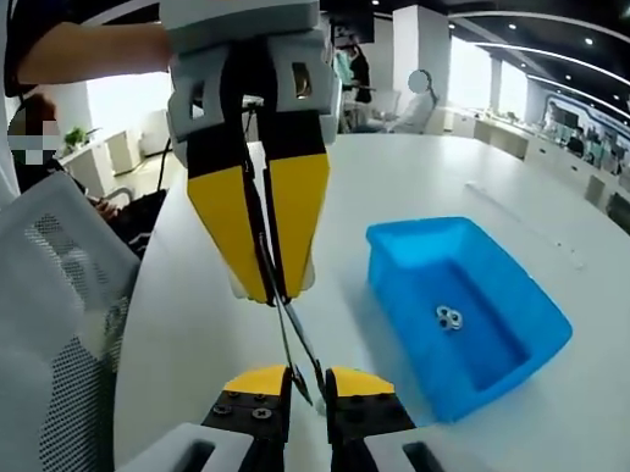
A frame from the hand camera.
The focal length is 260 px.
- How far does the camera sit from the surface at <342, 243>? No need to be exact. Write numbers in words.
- Eleven inches
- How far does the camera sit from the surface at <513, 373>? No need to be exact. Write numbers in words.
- Four inches
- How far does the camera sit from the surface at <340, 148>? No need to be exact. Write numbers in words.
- Twenty-six inches
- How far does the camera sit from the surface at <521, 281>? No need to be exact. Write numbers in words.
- Seven inches
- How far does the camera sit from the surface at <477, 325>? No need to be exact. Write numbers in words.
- Seven inches
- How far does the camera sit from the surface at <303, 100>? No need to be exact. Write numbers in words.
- Four inches
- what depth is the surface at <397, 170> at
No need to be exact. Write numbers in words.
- Twenty inches
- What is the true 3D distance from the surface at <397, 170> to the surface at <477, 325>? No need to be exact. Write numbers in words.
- Fifteen inches
